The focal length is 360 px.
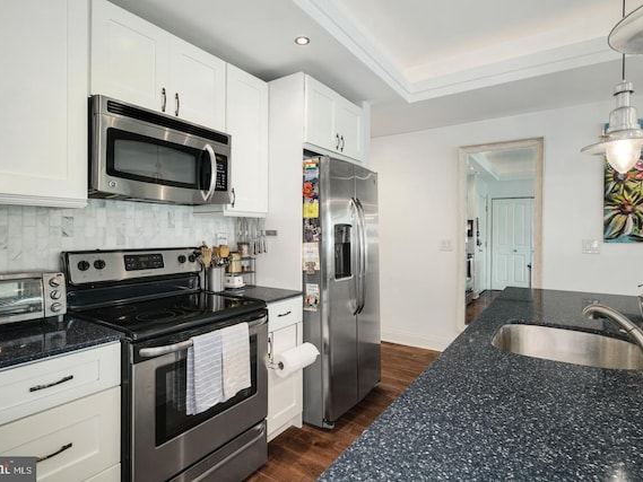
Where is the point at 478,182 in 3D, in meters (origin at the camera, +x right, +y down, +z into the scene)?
(1.93, -0.72, 4.47)

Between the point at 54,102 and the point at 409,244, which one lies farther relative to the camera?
the point at 409,244

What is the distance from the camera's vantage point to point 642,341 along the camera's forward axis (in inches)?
42.0

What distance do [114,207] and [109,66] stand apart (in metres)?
0.72

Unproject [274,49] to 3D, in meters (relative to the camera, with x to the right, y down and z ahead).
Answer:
(-0.29, -1.18, 2.22)

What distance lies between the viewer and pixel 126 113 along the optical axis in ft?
5.42

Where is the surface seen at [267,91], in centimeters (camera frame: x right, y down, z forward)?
(-37, -103, 249)

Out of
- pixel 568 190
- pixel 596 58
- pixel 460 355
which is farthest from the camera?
pixel 568 190

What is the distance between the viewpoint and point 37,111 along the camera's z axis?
140 centimetres

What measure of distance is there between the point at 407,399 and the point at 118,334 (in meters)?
1.11

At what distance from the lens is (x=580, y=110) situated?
322 cm

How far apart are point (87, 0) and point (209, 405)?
6.00 ft

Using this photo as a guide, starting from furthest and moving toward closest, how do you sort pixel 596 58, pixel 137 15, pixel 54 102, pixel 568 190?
pixel 568 190
pixel 596 58
pixel 137 15
pixel 54 102

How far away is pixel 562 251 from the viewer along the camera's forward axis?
3.31 metres

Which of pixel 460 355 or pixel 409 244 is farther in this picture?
pixel 409 244

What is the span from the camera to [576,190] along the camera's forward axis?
10.7 ft

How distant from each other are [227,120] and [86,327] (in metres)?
1.38

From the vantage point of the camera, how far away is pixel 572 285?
3.25m

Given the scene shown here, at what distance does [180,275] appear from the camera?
221 cm

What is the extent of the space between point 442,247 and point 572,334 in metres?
2.41

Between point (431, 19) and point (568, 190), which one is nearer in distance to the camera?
point (431, 19)

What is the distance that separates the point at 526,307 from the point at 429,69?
2.18 meters

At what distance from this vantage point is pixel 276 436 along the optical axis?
88.2 inches
